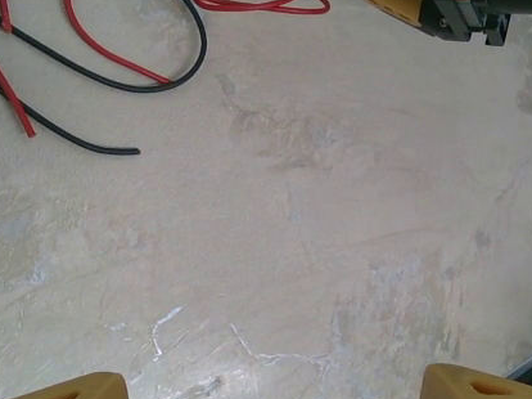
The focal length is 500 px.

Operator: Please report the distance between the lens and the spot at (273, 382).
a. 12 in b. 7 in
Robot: a. 12 in
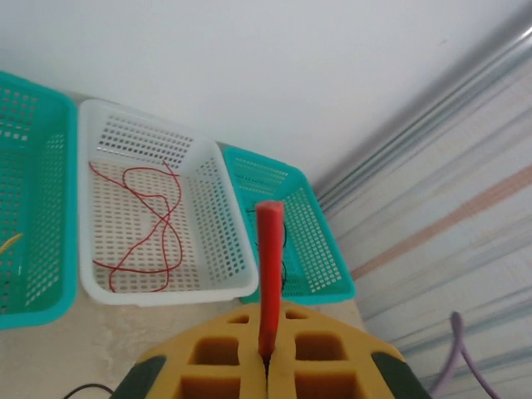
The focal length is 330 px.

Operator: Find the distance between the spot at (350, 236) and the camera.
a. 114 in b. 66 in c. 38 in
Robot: c. 38 in
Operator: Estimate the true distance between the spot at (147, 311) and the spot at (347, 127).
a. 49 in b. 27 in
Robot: b. 27 in
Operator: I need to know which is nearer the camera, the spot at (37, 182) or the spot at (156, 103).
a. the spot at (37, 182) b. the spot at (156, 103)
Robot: a. the spot at (37, 182)
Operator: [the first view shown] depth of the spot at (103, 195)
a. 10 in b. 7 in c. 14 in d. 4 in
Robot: a. 10 in
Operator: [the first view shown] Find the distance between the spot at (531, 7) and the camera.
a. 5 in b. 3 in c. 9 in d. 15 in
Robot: c. 9 in
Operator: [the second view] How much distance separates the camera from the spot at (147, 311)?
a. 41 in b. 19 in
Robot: b. 19 in
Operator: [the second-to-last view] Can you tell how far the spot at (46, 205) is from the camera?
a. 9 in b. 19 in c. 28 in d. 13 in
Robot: a. 9 in
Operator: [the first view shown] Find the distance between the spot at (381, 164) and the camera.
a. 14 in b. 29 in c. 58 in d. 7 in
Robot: a. 14 in
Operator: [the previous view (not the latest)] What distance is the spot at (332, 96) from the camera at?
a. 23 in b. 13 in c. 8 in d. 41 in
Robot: b. 13 in
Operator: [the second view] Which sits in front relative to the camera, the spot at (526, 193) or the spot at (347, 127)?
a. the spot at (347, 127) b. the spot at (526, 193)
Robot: b. the spot at (526, 193)
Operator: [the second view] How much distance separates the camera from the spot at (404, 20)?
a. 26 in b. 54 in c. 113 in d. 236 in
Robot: a. 26 in
